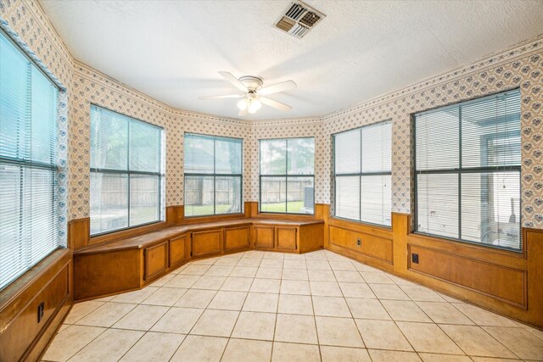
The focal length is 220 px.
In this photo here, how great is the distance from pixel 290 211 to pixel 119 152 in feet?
12.0

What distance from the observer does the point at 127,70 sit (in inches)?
124

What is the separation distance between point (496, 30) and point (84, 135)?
500 cm

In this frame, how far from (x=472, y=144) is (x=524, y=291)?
1792mm

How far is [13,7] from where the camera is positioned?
1.73 meters

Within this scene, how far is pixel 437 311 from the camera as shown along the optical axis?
2697 mm

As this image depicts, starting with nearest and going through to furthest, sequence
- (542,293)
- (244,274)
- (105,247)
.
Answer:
(542,293), (105,247), (244,274)

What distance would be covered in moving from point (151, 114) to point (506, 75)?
5263 mm

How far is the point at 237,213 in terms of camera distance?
5449 millimetres

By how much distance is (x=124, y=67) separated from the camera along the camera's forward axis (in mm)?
3045

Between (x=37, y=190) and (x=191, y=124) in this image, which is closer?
(x=37, y=190)

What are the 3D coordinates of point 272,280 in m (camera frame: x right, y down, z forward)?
(0.02, 1.58, 3.56)

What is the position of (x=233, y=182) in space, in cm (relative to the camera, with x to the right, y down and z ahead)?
(-92, 4, 545)

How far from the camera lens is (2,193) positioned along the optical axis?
1752mm

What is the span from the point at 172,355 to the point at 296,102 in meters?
4.10

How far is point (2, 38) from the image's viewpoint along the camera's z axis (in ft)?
5.75

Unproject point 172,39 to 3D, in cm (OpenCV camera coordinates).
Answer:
(-108, -154, 243)

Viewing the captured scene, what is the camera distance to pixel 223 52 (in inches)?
105

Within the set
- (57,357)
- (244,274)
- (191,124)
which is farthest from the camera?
(191,124)

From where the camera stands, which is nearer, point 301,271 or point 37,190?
point 37,190

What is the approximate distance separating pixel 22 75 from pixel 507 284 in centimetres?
549

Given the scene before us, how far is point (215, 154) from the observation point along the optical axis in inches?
206

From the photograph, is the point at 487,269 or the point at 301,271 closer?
the point at 487,269
